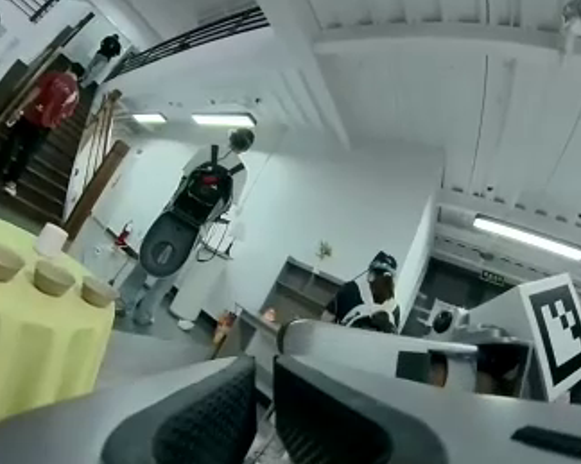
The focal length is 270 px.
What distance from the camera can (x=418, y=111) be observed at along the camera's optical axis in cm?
217.7

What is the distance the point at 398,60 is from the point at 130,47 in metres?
7.568

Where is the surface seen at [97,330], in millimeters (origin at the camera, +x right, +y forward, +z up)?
(-458, 538, -242)

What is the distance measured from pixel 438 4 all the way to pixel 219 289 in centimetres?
299.0

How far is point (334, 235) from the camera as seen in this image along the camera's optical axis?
251.5cm

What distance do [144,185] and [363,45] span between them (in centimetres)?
415.8

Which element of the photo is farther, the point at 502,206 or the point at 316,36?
the point at 502,206

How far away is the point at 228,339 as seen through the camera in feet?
6.936

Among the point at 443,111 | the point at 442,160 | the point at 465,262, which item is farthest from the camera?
the point at 465,262

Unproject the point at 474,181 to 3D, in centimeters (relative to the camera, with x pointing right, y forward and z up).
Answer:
(196.4, 262.1, 52.2)

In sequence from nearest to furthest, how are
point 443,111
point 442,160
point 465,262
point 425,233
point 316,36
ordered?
point 316,36, point 443,111, point 442,160, point 425,233, point 465,262

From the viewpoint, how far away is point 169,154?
4.409 m

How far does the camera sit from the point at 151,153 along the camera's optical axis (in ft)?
15.511

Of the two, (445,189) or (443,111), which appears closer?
(443,111)

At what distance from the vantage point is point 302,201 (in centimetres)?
283.0

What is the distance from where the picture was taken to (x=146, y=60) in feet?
14.145

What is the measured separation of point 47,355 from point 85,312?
0.162m

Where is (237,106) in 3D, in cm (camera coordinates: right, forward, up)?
(-68.7, 338.3, 169.0)

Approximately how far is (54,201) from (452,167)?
4.387 m

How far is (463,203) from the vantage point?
286.6 centimetres

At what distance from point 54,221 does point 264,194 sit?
242.3cm

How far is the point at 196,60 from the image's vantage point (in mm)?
2683
